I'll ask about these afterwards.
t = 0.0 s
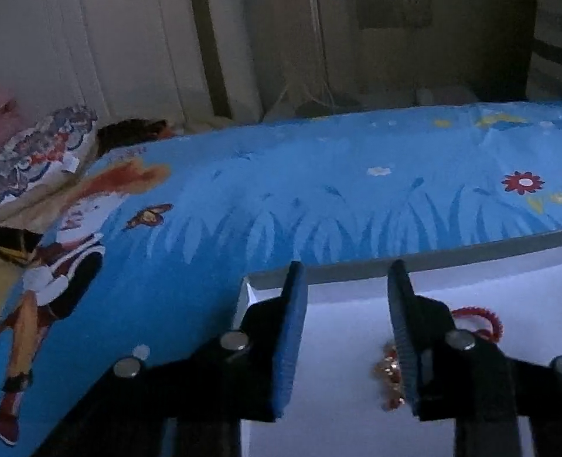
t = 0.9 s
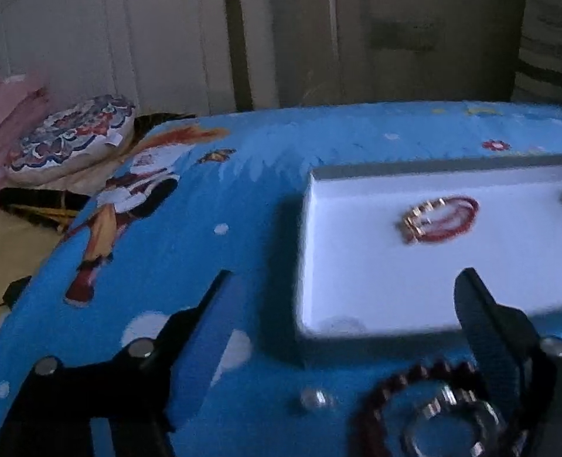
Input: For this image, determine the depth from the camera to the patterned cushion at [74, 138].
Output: 66.7 centimeters
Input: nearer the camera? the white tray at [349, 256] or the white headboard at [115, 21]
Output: the white tray
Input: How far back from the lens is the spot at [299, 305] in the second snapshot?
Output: 18.5 centimeters
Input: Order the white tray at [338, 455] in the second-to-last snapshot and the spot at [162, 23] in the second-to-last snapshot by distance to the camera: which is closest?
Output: the white tray at [338, 455] in the second-to-last snapshot
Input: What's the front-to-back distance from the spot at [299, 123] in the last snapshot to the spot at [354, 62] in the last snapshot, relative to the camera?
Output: 42.9 centimeters
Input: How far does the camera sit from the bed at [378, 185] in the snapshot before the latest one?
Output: 29.5 centimeters
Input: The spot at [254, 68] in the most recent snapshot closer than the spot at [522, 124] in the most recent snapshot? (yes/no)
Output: no
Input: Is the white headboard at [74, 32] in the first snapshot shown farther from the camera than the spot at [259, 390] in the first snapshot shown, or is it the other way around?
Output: the white headboard at [74, 32] in the first snapshot shown
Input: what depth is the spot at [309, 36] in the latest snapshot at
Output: 87.2 centimeters
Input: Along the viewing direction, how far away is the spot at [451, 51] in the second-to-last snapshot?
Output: 72.6 centimeters
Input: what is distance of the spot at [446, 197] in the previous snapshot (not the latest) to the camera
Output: 26.3 centimeters
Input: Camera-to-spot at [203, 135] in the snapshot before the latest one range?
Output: 42.4 centimeters
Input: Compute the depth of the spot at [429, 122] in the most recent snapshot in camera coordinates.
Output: 43.0 centimeters
